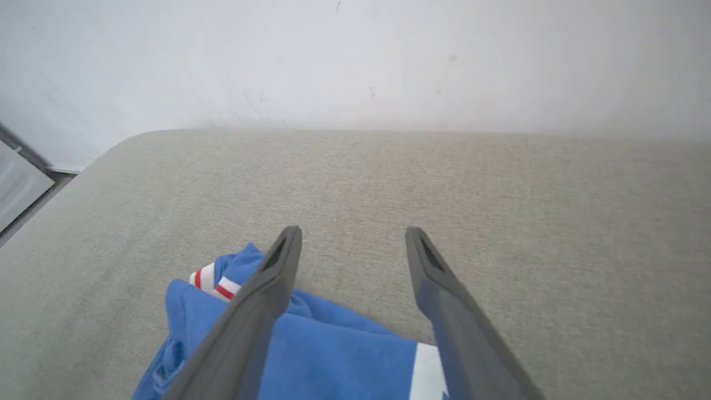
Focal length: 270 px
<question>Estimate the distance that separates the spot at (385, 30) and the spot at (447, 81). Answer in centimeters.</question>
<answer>11.5 cm</answer>
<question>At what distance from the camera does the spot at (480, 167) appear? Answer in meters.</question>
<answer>0.283 m</answer>
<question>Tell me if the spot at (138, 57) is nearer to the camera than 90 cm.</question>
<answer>yes</answer>
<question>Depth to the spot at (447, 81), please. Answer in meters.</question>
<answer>0.398 m</answer>
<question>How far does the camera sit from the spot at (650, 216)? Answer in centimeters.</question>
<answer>20.9 cm</answer>
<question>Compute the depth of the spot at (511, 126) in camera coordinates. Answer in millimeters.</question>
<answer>416 mm</answer>
